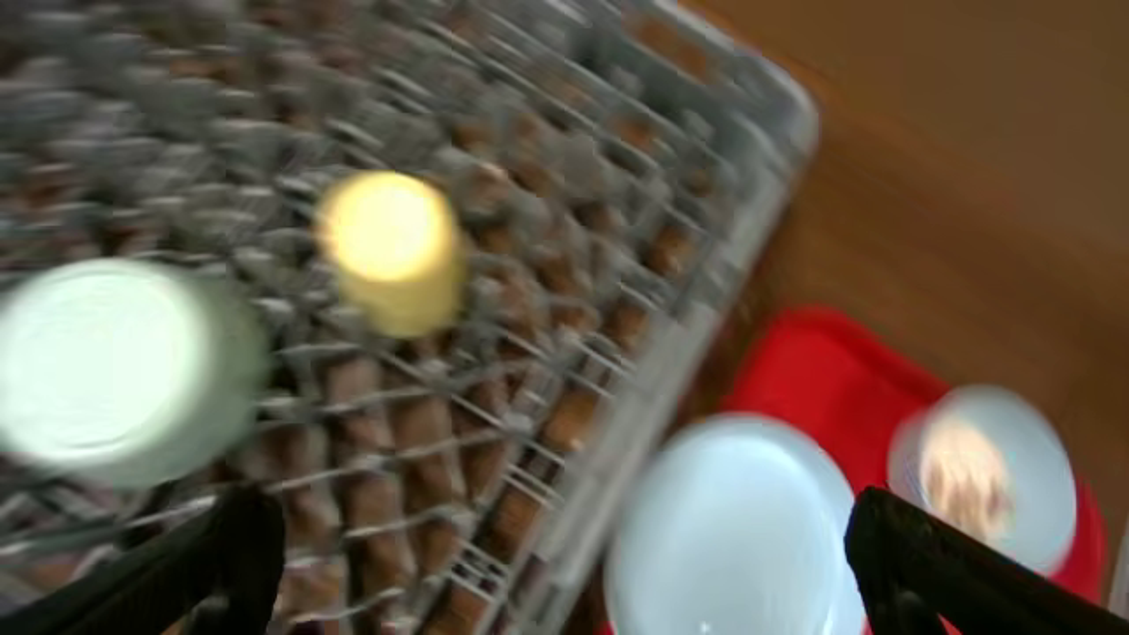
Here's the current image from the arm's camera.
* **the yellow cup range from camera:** 27.5 cm
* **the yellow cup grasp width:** 6.7 cm
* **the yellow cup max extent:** 10.0 cm
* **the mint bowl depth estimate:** 25.1 cm
